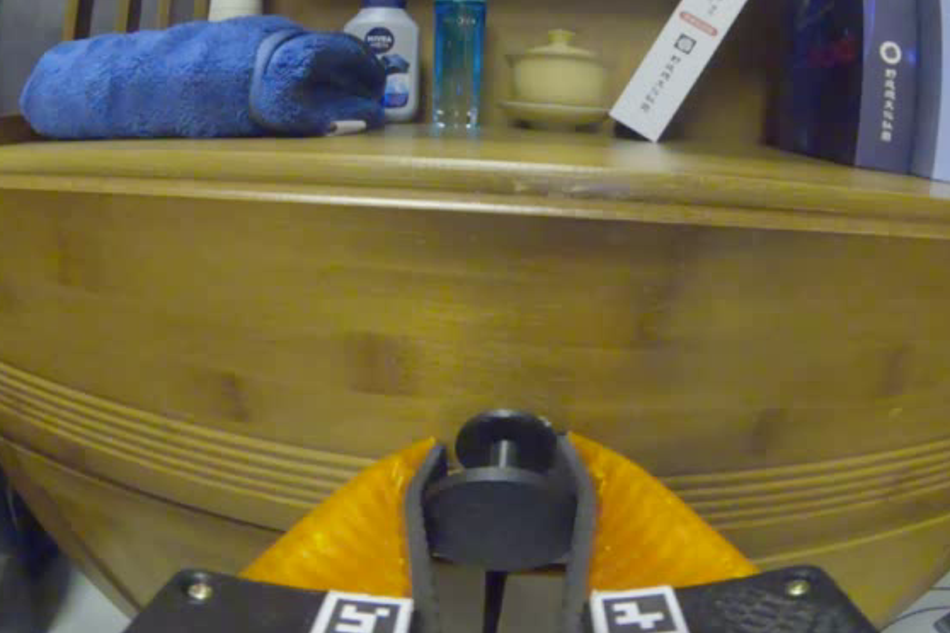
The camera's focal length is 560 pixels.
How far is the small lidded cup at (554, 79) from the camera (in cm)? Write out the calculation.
True size ≈ 6.4 cm
Endpoints: (509, 79), (603, 79)
Size in the image = 603 - 509 = 94 px
Depth = focal length · true size / size in the image = 560 · 6.4 / 94 = 38.1 cm
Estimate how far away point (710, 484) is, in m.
0.157
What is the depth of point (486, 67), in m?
0.456
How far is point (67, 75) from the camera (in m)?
0.189
